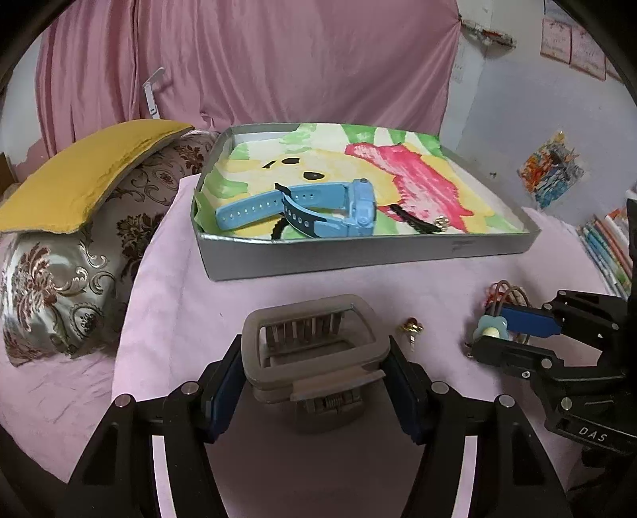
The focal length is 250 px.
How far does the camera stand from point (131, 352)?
10.6 cm

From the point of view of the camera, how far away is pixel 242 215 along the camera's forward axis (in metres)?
0.164

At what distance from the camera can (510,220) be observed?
0.775 feet

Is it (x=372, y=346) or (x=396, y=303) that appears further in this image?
(x=396, y=303)

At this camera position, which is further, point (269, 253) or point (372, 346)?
point (269, 253)

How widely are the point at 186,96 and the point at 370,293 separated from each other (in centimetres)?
131.2

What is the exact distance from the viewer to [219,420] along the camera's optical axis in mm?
66

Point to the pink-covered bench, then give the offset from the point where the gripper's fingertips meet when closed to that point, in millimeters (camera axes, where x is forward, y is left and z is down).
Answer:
(398,287), offset (27, -56, -28)

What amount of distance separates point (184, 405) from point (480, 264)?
0.236 m

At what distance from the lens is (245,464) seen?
0.271 feet

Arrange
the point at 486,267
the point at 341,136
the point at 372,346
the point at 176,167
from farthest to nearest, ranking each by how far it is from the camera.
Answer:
the point at 176,167
the point at 341,136
the point at 486,267
the point at 372,346

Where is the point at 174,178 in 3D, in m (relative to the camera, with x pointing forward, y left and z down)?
(0.508, 0.352, -0.249)

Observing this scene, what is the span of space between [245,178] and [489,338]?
0.805 feet

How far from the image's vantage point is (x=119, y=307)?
336mm

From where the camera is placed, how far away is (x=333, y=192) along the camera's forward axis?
0.577ft

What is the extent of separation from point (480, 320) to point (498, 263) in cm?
11.1

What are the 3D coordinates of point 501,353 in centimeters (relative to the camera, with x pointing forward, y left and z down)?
(10.0, -10.2, 4.1)

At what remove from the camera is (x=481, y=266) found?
0.607ft
